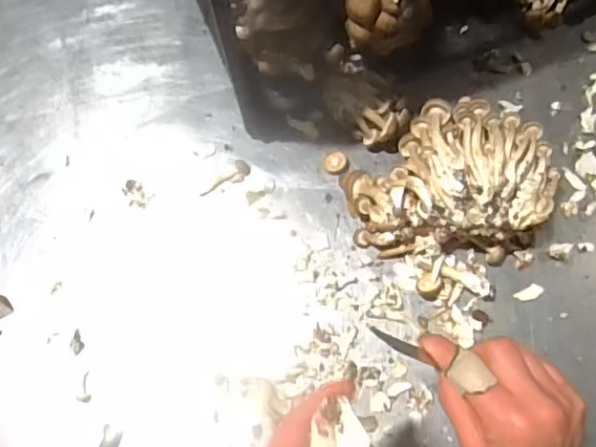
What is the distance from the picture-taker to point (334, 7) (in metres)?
0.624

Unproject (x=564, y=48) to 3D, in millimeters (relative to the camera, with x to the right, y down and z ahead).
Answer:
(346, -228, 723)

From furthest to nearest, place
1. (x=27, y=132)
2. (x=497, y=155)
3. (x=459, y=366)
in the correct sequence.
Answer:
(x=27, y=132)
(x=497, y=155)
(x=459, y=366)

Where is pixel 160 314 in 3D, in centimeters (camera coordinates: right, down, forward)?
(-14.7, 9.8, 63.2)

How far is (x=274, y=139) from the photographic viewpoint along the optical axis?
678mm

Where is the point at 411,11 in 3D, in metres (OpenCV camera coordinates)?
(0.120, -0.224, 0.597)

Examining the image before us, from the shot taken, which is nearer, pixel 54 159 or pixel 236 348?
pixel 236 348

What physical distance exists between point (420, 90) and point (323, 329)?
314mm

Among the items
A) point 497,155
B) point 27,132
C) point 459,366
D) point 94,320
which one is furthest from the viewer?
point 27,132

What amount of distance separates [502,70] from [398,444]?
0.466 metres

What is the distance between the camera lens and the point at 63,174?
68.9 cm

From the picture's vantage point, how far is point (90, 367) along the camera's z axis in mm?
621

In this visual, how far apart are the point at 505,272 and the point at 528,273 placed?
0.088ft

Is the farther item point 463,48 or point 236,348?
point 463,48

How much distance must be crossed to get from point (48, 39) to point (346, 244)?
46.0cm

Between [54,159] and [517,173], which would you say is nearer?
[517,173]

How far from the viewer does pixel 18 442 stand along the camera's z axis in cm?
60.1

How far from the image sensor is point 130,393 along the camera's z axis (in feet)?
1.997

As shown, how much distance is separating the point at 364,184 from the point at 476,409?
1.022 feet

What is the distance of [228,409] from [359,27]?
422 millimetres

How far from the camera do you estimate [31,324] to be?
635mm

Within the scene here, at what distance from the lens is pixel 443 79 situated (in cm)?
70.5

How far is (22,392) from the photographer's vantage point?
0.616 m
